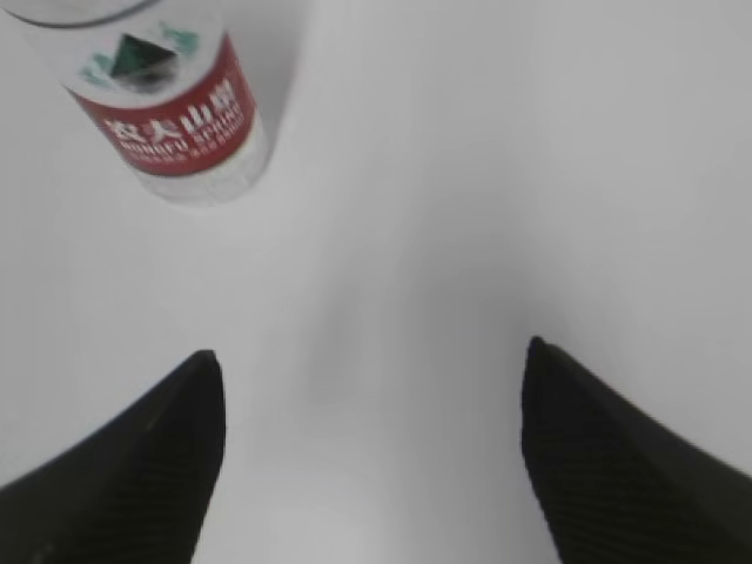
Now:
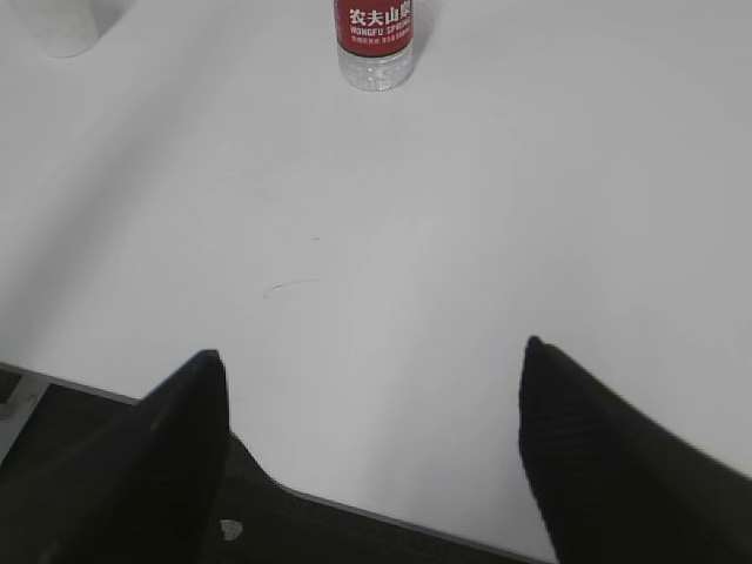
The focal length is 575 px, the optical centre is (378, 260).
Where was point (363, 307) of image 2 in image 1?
out of view
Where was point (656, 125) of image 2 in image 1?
[698, 223]
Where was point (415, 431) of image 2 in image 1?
out of view
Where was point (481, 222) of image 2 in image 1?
[429, 501]
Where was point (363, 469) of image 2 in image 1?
out of view
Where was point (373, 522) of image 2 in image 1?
out of view
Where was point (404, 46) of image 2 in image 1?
[237, 144]
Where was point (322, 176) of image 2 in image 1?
hidden
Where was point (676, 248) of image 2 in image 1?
out of view
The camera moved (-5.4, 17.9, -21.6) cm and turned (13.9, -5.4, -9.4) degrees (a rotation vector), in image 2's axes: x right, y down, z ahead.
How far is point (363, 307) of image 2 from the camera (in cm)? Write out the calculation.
Same point in image 1: out of view, so can't triangulate
Depth by eye ≈ 38.0 cm
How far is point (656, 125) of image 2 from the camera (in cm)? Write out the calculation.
Same point in image 1: (698, 223)
Lens distortion: small
Corrected for the turn = (698, 223) rotated by (-13.9, 5.4, 9.4) degrees = (773, 428)
Parallax in y = 428 - 125 = 303 px
Pixels from centre = 428 - 260 = 168 px
Depth = (focal length × move down - pixels from centre × move ahead) / parallax = (575 × 17.9 - 168 × (-21.6)) / 303 = (10292.5 - (-3628.8)) / 303 = 13921.3 / 303 = 45.9 cm
